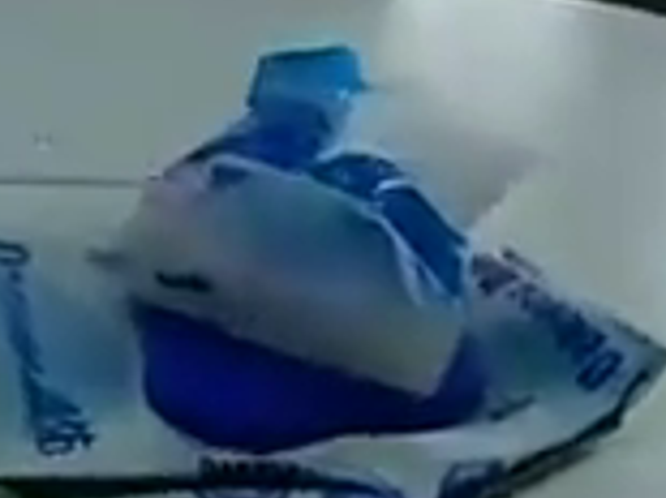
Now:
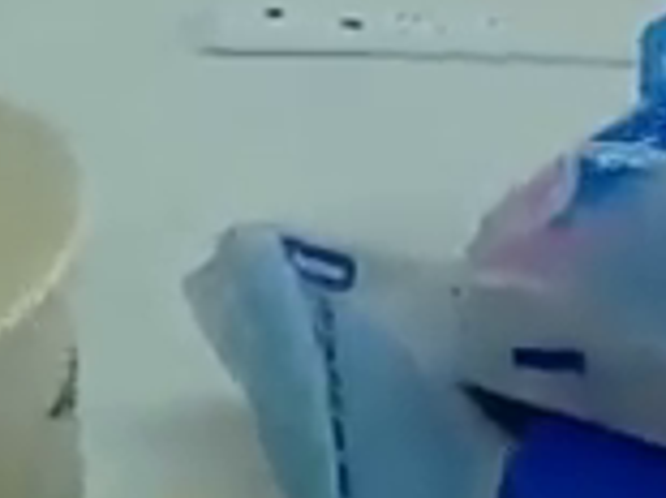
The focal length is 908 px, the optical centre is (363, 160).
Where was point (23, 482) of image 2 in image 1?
out of view
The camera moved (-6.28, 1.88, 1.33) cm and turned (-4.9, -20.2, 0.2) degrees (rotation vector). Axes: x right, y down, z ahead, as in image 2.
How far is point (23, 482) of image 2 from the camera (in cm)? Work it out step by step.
Same point in image 1: out of view, so can't triangulate
Depth ~ 10.0 cm
